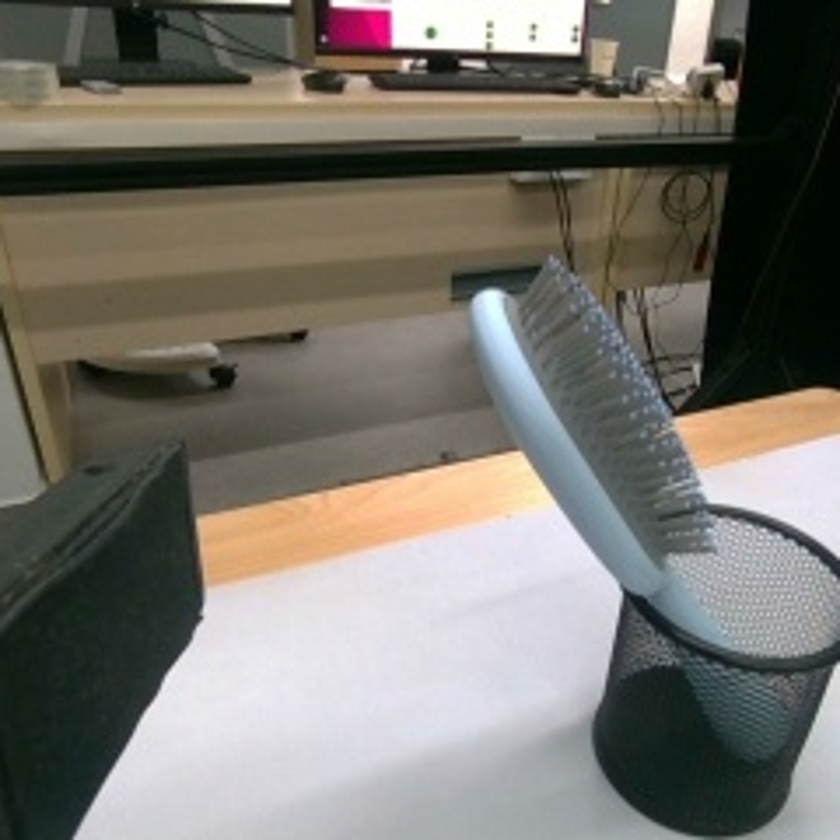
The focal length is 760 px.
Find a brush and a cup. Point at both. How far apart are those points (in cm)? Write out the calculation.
Brush: at (586, 414), depth ≈ 22.1 cm
Cup: at (705, 715), depth ≈ 26.6 cm
Difference across the image ≈ 11.6 cm
Depth difference = 26.6 - 22.1 = 4.5 cm
Distance = √(difference across the image² + depth difference²) = √(11.6² + 4.5²) = 12.4 cm
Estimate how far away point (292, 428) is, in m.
1.775
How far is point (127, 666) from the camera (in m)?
0.076
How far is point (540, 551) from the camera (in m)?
0.443
